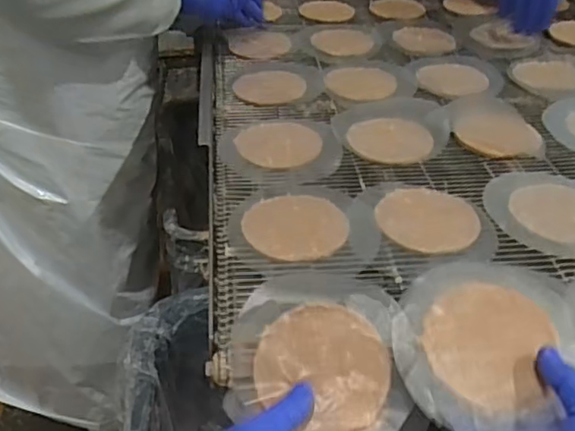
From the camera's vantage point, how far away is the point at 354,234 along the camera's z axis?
475 mm

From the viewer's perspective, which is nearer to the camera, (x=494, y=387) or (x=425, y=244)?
(x=494, y=387)

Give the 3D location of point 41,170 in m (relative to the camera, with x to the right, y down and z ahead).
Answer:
(-0.308, -0.057, 0.731)

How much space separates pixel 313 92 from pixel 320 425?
0.433 m

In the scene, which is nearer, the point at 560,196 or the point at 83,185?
the point at 560,196

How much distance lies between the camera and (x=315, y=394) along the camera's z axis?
37.3 centimetres

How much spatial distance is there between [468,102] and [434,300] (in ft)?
0.969

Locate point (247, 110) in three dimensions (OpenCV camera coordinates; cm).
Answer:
(-4.6, -12.0, 66.8)

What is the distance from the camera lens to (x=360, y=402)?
0.370m

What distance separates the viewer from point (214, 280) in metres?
0.439

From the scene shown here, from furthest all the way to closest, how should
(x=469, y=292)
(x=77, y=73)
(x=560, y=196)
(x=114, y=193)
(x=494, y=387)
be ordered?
1. (x=114, y=193)
2. (x=77, y=73)
3. (x=560, y=196)
4. (x=469, y=292)
5. (x=494, y=387)

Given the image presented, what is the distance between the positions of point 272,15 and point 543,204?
0.558m

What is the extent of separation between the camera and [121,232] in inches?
32.38

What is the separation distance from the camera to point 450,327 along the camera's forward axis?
0.381m

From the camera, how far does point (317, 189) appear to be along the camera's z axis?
0.526 metres

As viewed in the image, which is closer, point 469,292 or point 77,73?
point 469,292

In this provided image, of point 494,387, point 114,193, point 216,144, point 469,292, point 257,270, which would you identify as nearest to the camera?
point 494,387

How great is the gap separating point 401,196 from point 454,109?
152 millimetres

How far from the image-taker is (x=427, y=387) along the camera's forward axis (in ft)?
1.174

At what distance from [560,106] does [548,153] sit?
8.6 cm

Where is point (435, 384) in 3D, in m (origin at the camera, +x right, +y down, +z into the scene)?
(0.091, 0.104, 0.359)

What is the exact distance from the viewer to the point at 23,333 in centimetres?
88.1

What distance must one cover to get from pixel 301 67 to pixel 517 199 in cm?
34.6
